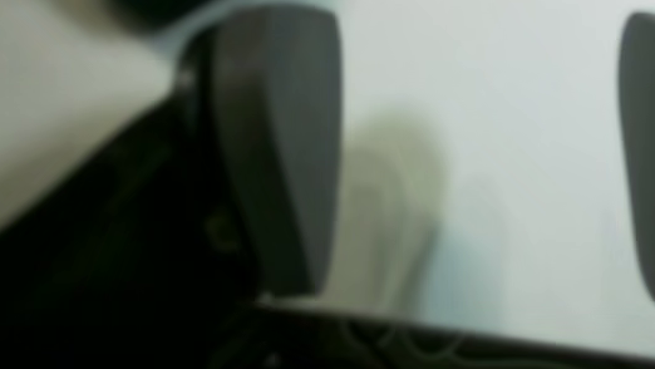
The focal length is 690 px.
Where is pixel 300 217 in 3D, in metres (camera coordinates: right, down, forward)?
(-0.003, 0.004, 0.092)

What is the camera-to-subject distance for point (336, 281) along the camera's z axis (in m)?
0.146

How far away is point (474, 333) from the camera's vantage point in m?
0.143

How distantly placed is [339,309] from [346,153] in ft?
0.104

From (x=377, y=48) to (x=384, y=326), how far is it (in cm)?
5.9

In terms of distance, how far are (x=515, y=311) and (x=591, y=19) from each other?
65mm

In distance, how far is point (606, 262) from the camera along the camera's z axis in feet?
0.459

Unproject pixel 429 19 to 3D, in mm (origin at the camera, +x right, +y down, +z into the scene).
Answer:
(22, -36, 145)

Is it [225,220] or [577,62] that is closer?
[225,220]

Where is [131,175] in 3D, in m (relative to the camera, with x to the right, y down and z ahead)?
(-0.021, -0.001, 0.083)

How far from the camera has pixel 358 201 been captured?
146mm

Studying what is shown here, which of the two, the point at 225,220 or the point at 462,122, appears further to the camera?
the point at 462,122

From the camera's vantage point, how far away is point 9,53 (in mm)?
155

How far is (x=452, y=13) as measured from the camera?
5.70 inches

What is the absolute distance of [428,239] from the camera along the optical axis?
144 mm

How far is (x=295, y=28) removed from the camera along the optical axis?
94mm

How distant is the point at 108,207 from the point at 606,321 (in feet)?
0.343

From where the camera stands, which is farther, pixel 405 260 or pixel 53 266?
pixel 405 260

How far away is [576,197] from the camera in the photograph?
0.141 m

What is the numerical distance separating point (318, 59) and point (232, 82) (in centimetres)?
2.2
